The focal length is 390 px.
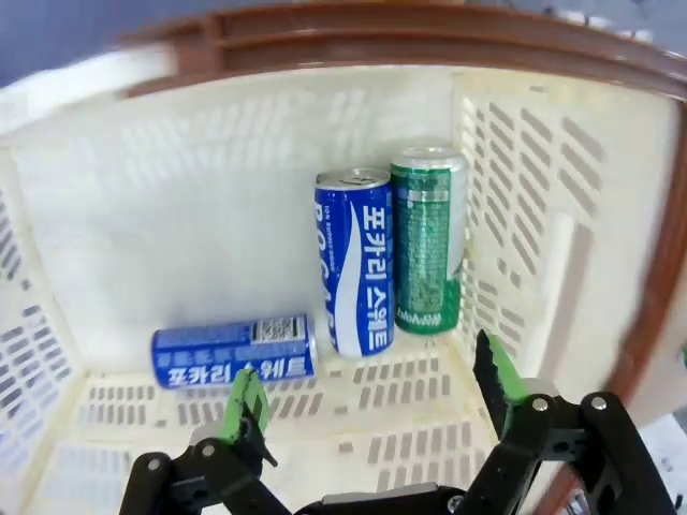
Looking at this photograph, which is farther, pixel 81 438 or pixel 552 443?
pixel 81 438

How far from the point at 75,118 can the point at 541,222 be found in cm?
31.7

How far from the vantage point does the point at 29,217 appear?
0.25m

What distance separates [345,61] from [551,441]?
105mm

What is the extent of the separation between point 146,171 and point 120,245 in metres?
0.07

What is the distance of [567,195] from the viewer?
0.15 metres

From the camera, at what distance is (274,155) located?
0.26 m

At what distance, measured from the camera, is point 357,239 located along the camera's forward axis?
245mm

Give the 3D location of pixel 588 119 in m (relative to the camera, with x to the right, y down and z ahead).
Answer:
(0.096, -0.057, 0.125)

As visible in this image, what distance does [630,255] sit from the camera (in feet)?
0.36

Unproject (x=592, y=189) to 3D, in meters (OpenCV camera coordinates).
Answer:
(0.099, -0.030, 0.133)

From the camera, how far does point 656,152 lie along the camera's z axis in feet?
0.29

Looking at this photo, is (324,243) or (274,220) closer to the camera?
(324,243)

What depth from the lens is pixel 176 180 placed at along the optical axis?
0.860 ft

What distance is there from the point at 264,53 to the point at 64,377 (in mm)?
372

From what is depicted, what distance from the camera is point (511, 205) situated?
0.21m

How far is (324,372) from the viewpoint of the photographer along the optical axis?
0.33 m

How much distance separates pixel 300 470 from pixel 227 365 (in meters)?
0.10

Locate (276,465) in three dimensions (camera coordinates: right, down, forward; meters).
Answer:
(-0.048, 0.140, 0.244)

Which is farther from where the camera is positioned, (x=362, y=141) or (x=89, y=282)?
(x=89, y=282)

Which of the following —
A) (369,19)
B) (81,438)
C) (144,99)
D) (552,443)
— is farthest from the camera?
(81,438)

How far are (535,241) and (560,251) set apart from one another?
0.02m

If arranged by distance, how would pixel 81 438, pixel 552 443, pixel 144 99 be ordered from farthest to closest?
pixel 81 438, pixel 144 99, pixel 552 443
